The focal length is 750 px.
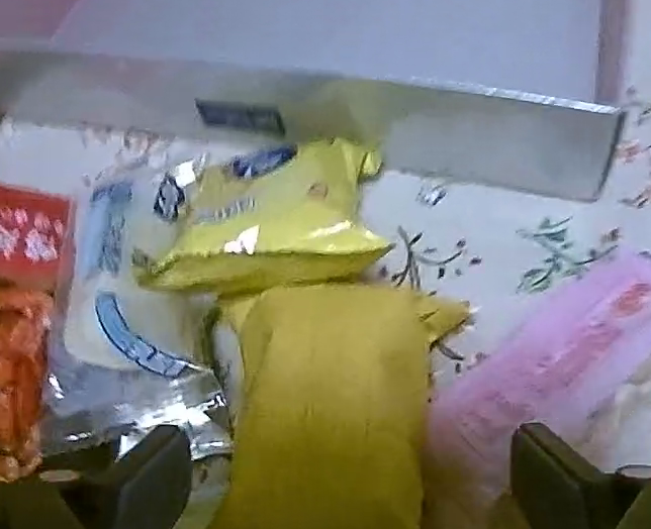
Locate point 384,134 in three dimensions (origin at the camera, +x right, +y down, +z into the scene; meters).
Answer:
(0.019, -0.042, 0.242)

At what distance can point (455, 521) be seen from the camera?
18.4 centimetres

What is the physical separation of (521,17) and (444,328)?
0.149m

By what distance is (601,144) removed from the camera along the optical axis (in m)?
0.216

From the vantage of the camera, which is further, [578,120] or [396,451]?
[578,120]

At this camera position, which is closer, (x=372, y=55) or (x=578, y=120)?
(x=578, y=120)

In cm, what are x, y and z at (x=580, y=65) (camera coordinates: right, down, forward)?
(9.9, -7.8, 27.3)

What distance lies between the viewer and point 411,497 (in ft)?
0.503

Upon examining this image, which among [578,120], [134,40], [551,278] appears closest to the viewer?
[578,120]

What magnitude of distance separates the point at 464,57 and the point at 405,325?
140 mm

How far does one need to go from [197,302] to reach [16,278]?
6.7 centimetres

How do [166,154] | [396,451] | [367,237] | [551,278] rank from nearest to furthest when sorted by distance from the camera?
[396,451]
[367,237]
[551,278]
[166,154]

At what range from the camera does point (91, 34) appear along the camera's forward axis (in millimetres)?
319

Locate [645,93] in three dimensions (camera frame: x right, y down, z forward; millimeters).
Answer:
(122, -66, 265)

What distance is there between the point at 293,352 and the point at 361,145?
0.098 metres

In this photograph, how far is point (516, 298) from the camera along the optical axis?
229 millimetres

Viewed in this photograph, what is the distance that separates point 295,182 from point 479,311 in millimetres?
71

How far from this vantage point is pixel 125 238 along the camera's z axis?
22.1 cm

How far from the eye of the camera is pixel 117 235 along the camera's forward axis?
22.1 centimetres

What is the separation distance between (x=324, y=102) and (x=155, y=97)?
0.065m

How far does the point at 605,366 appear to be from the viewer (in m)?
0.182

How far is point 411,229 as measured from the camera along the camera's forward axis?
24.6 centimetres

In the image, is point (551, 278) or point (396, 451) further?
point (551, 278)
